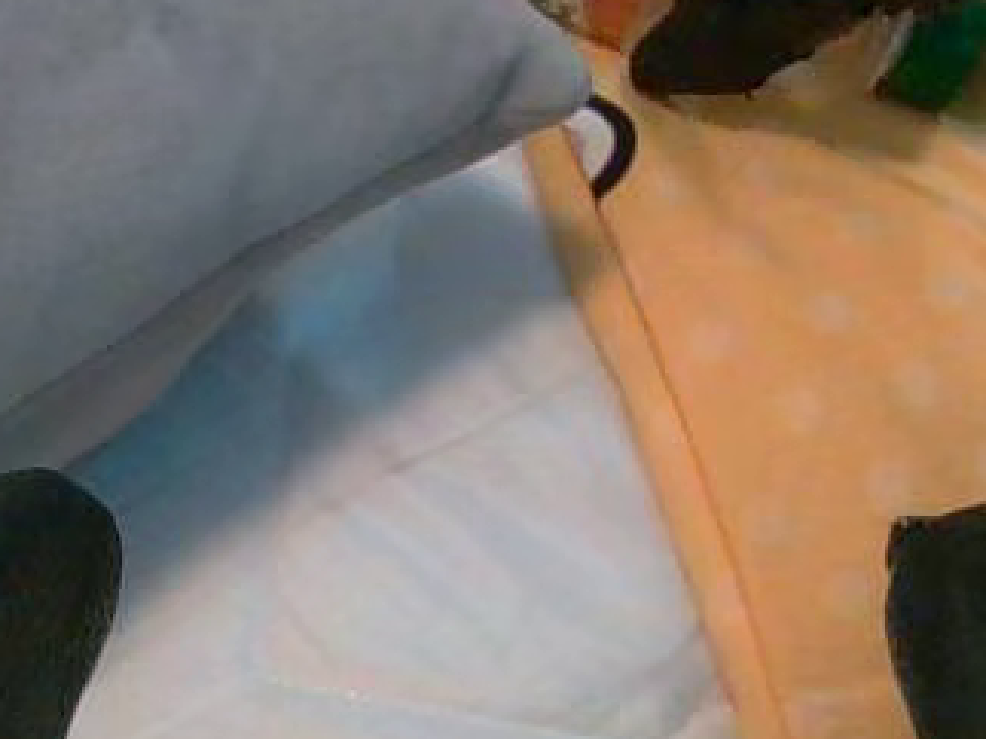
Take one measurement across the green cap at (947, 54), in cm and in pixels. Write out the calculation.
Actual span ≈ 2.1 cm
Edges: (907, 32), (976, 71)
Span in pixels = √((976 − 907)² + (71 − 32)²) = 79 px
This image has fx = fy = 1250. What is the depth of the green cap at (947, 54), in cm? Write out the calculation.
Distance from the camera = focal length × actual span ÷ span in pixels = 1250 × 2.1 ÷ 79 = 33.2 cm
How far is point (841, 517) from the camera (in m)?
0.28
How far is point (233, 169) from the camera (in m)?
0.20
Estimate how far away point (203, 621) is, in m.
0.28
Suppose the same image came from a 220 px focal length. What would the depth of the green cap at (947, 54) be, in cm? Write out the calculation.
Distance from the camera = focal length × actual span ÷ span in pixels = 220 × 2.1 ÷ 79 = 5.8 cm
